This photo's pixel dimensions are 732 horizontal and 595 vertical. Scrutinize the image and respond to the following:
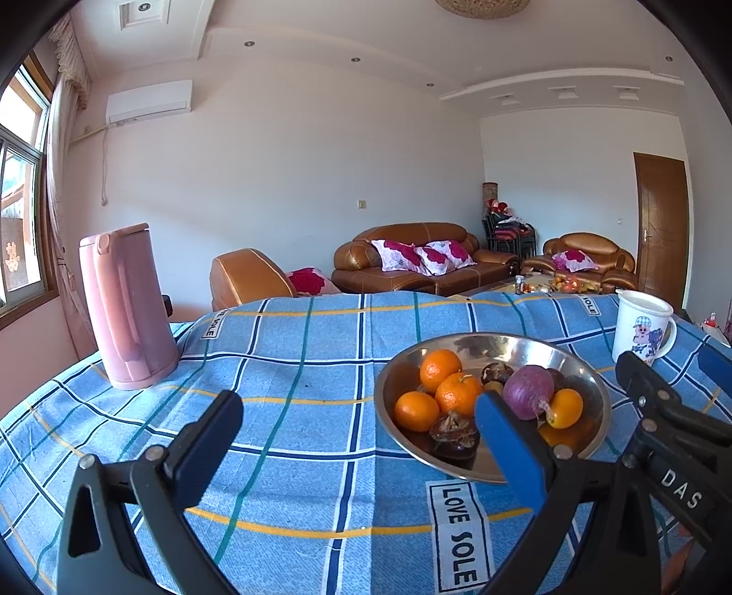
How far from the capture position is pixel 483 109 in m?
3.242

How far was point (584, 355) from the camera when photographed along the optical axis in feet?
1.005

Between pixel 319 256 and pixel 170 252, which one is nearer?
pixel 170 252

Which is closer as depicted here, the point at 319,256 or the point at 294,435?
the point at 294,435

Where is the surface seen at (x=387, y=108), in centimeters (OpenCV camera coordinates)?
(36.2, -247.3, 272.3)

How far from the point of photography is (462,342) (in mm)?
335

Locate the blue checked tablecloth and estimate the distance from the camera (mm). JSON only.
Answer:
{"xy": [298, 357], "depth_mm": 374}

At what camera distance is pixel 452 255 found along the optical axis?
2811 millimetres

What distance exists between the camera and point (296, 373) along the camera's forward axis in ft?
1.143

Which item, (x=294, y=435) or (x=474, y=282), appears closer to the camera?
(x=294, y=435)

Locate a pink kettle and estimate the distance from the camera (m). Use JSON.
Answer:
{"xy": [124, 307], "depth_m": 0.246}

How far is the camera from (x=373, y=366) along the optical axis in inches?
13.76

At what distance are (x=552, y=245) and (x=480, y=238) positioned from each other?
1.204 metres

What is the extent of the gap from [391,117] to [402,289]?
227.6 centimetres

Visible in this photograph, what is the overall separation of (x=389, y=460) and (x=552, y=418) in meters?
0.149

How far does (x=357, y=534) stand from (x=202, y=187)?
8.344 ft

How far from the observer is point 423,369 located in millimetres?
281

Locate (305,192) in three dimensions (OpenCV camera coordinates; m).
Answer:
(-0.497, -1.152, 2.474)

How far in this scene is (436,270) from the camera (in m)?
2.512
